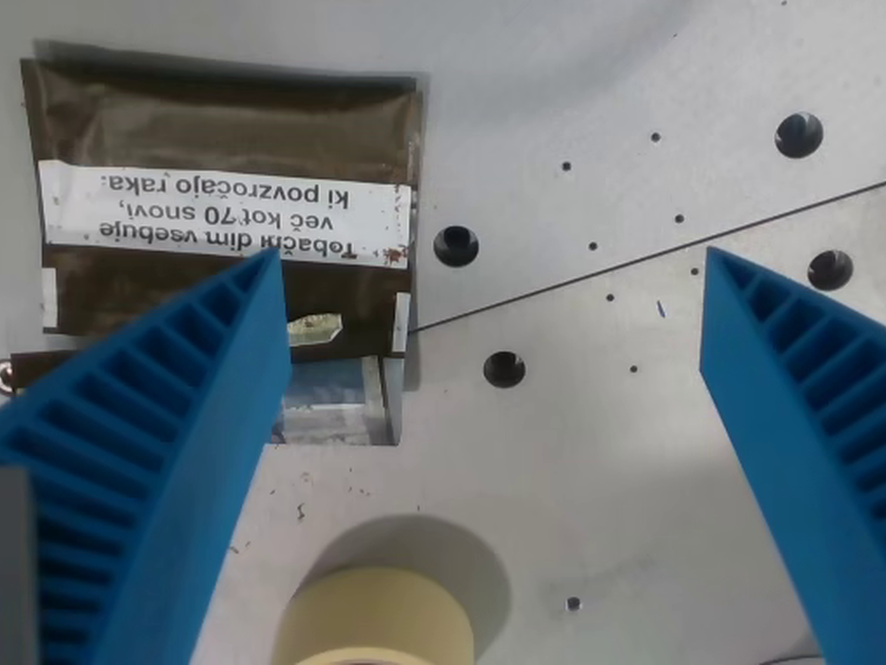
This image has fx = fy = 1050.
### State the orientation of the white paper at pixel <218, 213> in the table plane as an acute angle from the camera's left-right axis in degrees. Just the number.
3

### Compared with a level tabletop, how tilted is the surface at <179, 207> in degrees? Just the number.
5

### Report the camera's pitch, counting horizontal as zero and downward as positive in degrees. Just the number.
62

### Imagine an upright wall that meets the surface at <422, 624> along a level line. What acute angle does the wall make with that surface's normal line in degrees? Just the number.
86

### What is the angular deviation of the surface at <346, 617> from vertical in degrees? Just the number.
4

